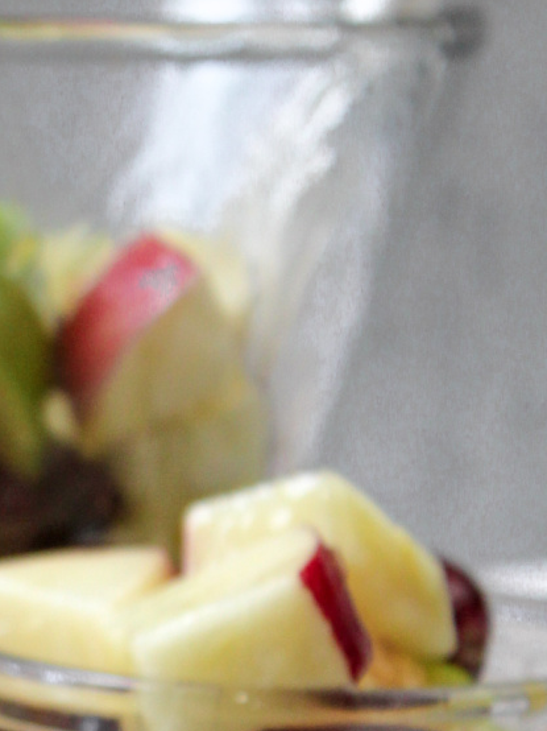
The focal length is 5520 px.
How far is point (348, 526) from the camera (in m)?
0.66
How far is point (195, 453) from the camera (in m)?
0.75
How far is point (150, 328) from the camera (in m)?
0.73
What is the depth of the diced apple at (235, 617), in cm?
64.2
